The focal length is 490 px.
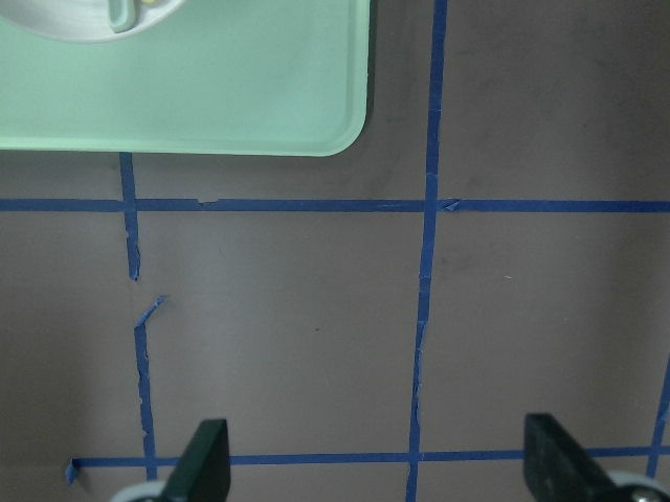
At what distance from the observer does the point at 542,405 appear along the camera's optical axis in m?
0.454

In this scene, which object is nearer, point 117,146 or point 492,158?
point 117,146

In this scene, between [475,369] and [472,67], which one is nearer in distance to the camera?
[472,67]

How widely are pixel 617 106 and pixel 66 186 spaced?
444 millimetres

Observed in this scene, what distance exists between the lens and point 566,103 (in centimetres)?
38.8

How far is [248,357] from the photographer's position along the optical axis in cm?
42.6

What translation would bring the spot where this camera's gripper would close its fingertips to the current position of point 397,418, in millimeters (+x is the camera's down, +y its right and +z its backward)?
(96, 44, -289)

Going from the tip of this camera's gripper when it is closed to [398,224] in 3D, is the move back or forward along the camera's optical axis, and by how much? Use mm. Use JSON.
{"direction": "forward", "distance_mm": 244}

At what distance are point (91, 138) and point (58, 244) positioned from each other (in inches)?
3.60

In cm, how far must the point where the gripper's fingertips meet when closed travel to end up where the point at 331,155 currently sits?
25.0

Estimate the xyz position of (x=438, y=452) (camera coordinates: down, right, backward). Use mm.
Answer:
(189, 96, -460)

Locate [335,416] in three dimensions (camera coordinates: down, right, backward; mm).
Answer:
(150, -1, -445)

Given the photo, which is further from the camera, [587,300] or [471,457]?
[471,457]

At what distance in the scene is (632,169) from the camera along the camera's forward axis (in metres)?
0.404

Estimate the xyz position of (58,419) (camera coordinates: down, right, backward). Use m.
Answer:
(0.149, -0.248, -0.431)

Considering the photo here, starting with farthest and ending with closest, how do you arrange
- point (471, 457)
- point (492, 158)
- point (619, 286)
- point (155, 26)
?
point (471, 457), point (619, 286), point (492, 158), point (155, 26)

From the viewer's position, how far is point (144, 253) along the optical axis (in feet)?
1.310

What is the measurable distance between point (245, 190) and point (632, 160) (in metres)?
0.321

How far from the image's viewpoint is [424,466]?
464mm

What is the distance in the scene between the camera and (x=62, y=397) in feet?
1.399

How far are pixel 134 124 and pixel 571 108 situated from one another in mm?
344

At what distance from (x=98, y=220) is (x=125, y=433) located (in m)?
0.196

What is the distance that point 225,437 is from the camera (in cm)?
14.3

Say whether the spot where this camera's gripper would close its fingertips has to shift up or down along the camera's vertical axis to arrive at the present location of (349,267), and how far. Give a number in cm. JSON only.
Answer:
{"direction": "up", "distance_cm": 4.6}

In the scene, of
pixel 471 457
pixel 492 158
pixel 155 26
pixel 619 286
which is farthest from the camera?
pixel 471 457

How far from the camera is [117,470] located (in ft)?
1.465

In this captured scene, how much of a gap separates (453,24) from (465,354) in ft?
0.902
